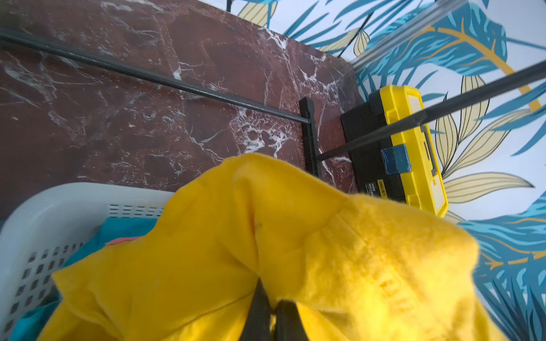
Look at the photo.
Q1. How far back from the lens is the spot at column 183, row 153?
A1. 11.9 in

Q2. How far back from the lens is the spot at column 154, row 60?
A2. 11.8 in

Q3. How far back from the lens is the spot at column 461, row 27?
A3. 20.9 in

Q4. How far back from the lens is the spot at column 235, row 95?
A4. 14.9 in

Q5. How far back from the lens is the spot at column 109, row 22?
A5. 10.7 in

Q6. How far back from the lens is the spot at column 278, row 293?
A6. 3.0 in

